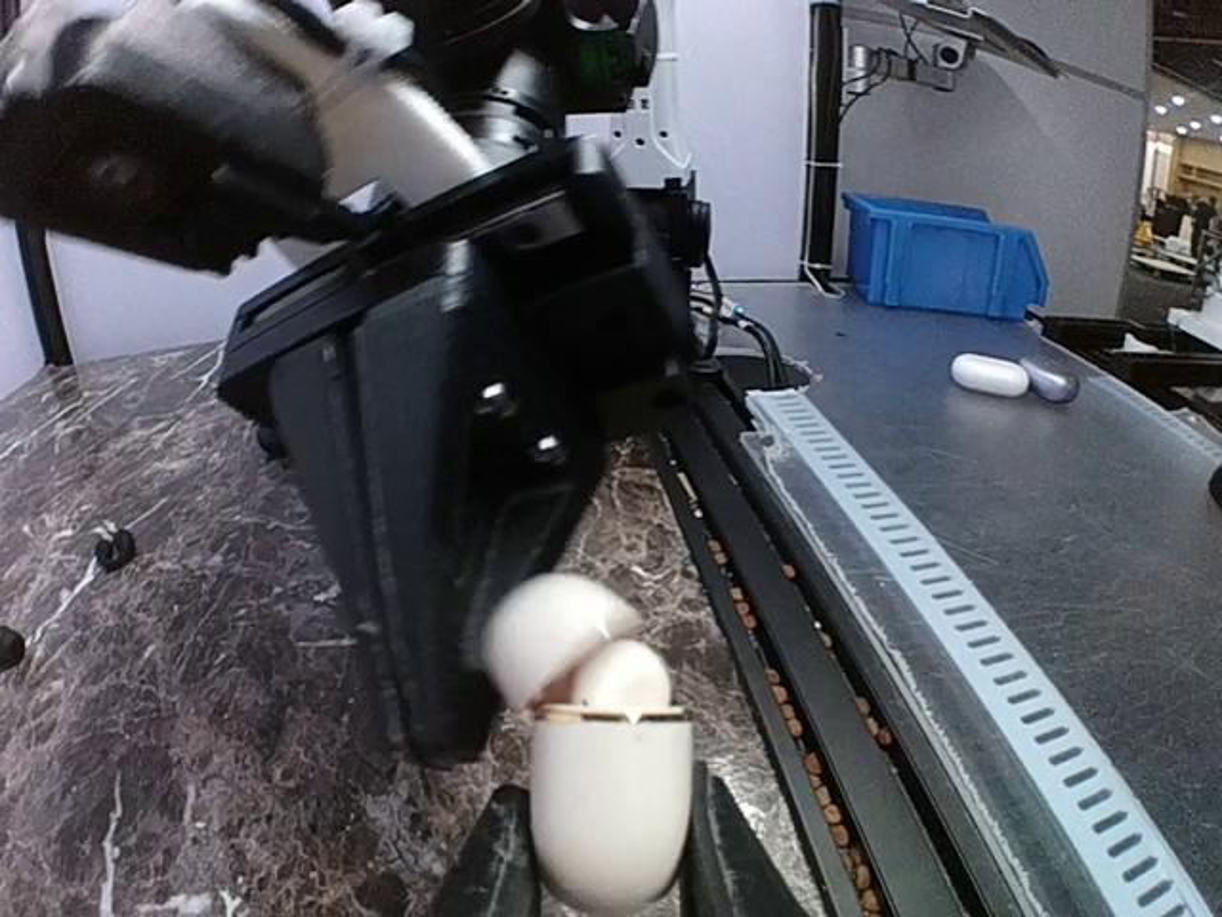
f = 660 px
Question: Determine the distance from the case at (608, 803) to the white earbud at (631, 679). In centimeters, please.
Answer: 1.7 centimeters.

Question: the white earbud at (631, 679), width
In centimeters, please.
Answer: 1.2 centimeters.

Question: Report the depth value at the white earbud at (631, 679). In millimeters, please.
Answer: 81 millimeters.

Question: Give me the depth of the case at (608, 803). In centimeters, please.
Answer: 7.0 centimeters.

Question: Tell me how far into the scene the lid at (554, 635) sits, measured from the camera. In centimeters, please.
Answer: 8.7 centimeters.

